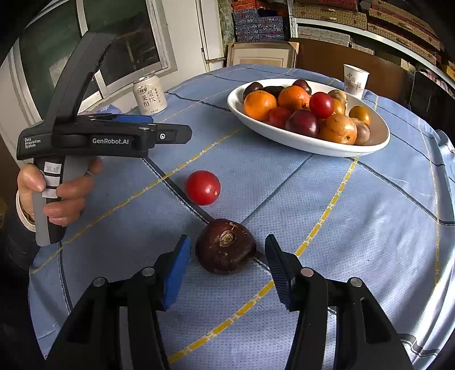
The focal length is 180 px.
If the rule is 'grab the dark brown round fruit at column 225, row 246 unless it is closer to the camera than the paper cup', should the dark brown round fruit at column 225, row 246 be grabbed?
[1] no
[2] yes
[1] no
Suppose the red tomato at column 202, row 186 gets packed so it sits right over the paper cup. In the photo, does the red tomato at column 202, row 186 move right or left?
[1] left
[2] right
[2] right
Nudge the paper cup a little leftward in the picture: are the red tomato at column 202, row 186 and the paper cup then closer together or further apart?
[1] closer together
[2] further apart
[1] closer together
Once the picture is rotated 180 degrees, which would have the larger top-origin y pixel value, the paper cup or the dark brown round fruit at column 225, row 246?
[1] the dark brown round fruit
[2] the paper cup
[2] the paper cup
